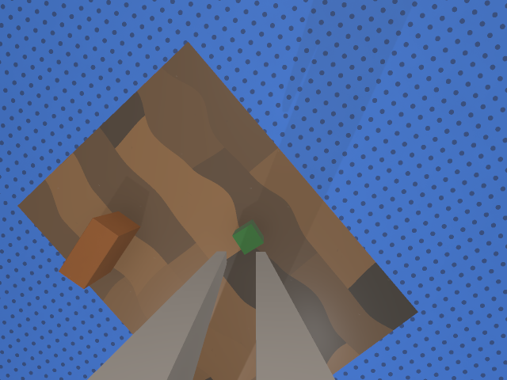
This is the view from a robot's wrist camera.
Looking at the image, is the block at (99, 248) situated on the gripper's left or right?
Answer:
left
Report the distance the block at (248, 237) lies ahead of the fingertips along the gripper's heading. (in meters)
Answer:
around 0.097 meters
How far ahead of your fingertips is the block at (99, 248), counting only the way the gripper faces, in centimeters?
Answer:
around 8.5 centimeters
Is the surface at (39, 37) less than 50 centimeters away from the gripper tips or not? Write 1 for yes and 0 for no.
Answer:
1
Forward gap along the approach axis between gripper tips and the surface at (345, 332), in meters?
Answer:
around 0.121 meters
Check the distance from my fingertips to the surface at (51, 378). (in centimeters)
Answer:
around 38.0 centimeters
